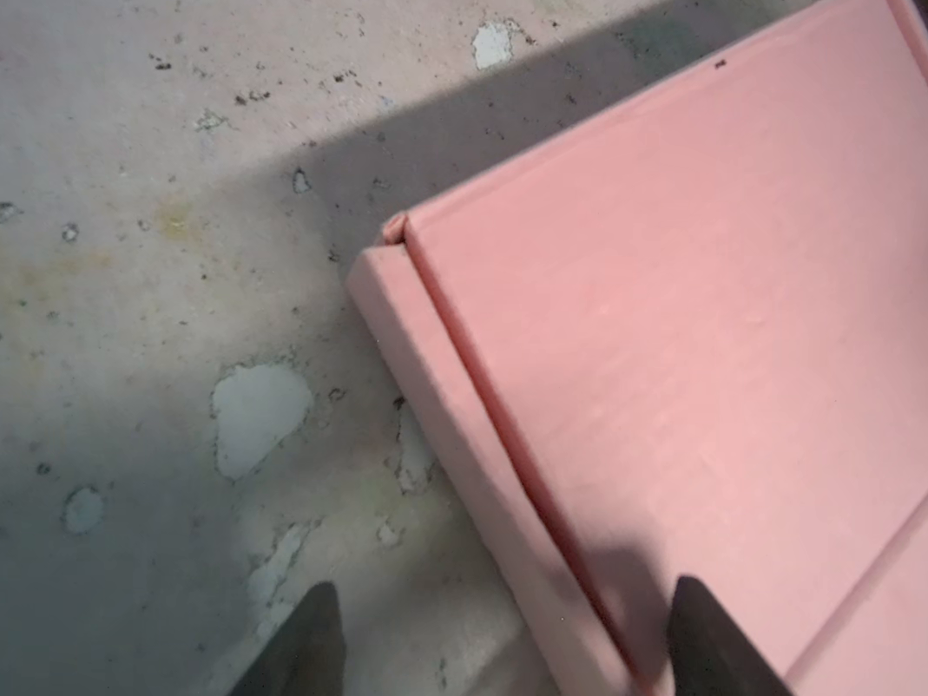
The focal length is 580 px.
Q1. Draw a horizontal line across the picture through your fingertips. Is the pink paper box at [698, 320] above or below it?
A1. above

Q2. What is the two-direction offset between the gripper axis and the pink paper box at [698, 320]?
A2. right: 3.9 centimetres, then up: 2.9 centimetres

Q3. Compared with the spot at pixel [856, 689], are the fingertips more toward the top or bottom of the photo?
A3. top

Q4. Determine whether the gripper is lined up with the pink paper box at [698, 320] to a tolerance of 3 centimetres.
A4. no

